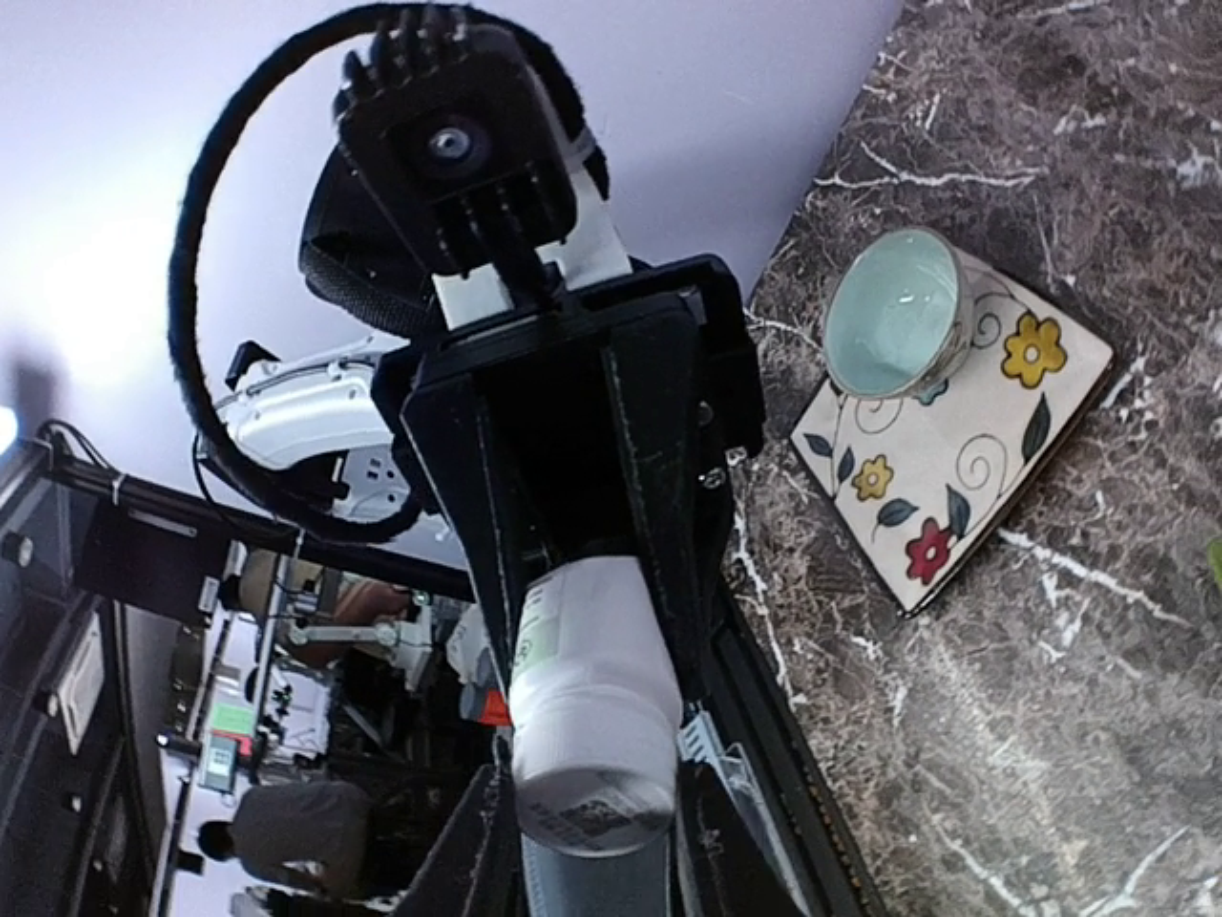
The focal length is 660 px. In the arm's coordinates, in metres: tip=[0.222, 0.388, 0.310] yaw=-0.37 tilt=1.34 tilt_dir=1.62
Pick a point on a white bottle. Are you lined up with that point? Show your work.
White bottle: at (596, 702)
Spot straight below the gripper: (595, 792)
Gap right in the picture ≈ 0.009 m
Gap up in the picture ≈ 0.012 m
Picture right, in the arm's axes = (cos(yaw), sin(yaw)) = (cos(-0.37), sin(-0.37)) = (0.932, -0.362)
Picture up, in the arm's axes = (-sin(yaw), cos(yaw)) = (0.362, 0.932)
Move = gap right × picture right + gap up × picture up = 0.009 × (0.932, -0.362) + 0.012 × (0.362, 0.932) = (0.013, 0.008) m
Target = tip + move = (0.222, 0.388) + (0.013, 0.008) = (0.235, 0.396) m
Length of the move = √(0.013² + 0.008²) = 0.015 m
Lined up (within 0.02 m)? 0.015 < 0.02, so yes
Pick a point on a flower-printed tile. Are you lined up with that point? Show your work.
Flower-printed tile: at (923, 472)
Spot straight below the gripper: (595, 792)
Gap right in the picture ≈ -0.083 m (measured parallel to the ground, though from here the point appears right of the landing spot)
Gap up in the picture ≈ 0.217 m
Picture right, in the arm's axes = (cos(yaw), sin(yaw)) = (cos(-0.37), sin(-0.37)) = (0.932, -0.362)
Picture up, in the arm's axes = (-sin(yaw), cos(yaw)) = (0.362, 0.932)
Move = gap right × picture right + gap up × picture up = -0.083 × (0.932, -0.362) + 0.217 × (0.362, 0.932) = (0.001, 0.232) m
Target = tip + move = (0.222, 0.388) + (0.001, 0.232) = (0.223, 0.620) m
Length of the move = √(0.001² + 0.232²) = 0.232 m
Lined up (within 0.02 m)? 0.232 ≥ 0.02, so no
